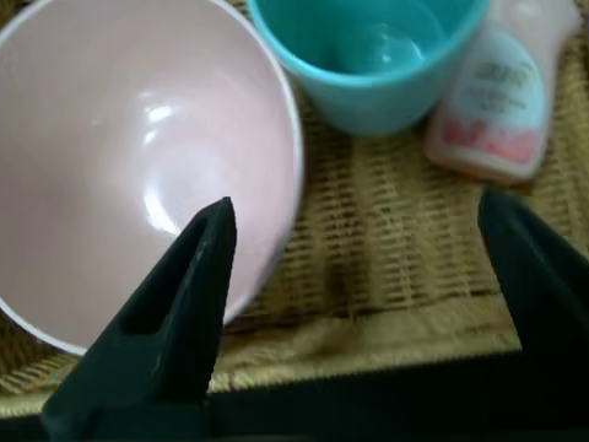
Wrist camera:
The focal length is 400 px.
Operator: From the camera, how far is the surface at (587, 324)?
Robot: 69 mm
Operator: please estimate depth for the pink bowl @ (100, 146)
Robot: 212 mm
Operator: Is the surface at (369, 301) farther from the camera than the surface at (398, 357), or is it the other way around?
Robot: The surface at (369, 301)
Operator: Measure how far the pink bowl @ (100, 146) and the surface at (587, 324) are from each other.
Robot: 218 mm
Operator: What's the distance between the surface at (482, 157) and the surface at (573, 49)?
Robot: 85 mm
Operator: Distance between the surface at (546, 198) and the surface at (369, 301) please
Robot: 104 mm
Operator: Give me the range from the camera to the surface at (377, 377).
Robot: 210 mm
